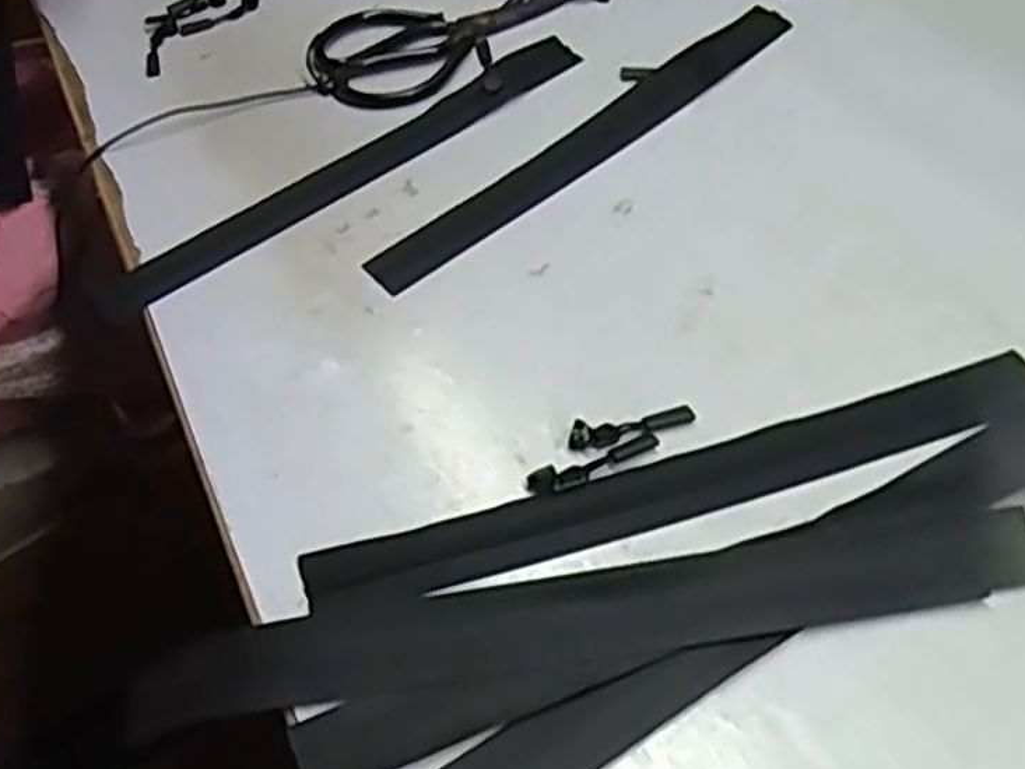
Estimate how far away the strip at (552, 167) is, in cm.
58.6
